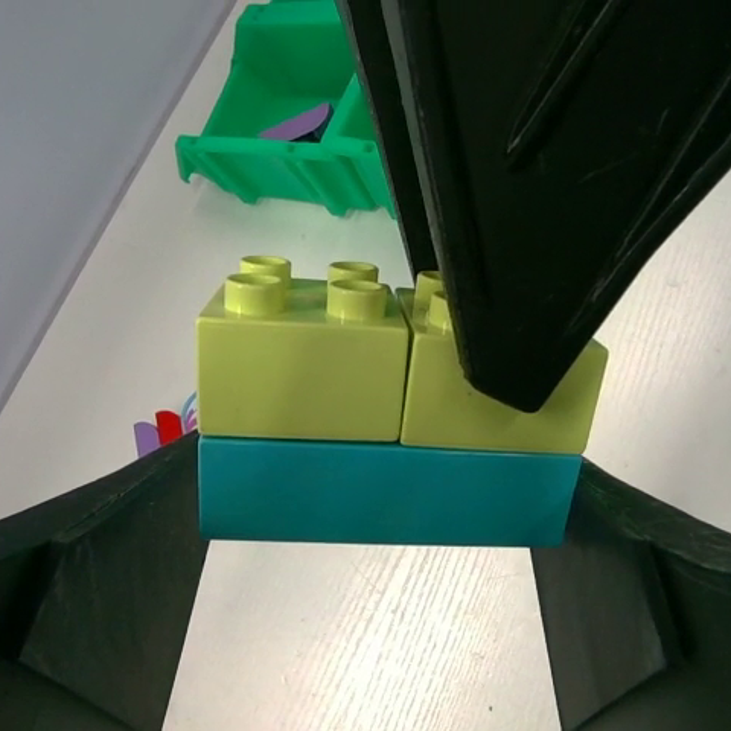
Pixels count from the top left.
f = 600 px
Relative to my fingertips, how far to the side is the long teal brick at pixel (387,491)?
0.2 in right
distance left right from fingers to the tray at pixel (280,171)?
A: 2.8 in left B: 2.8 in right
A
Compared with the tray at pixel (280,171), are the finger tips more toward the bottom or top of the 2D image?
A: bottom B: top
A
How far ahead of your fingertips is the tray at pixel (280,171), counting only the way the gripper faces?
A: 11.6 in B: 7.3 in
A
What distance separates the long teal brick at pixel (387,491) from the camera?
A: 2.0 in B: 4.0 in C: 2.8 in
B
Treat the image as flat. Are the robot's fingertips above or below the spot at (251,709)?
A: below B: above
B
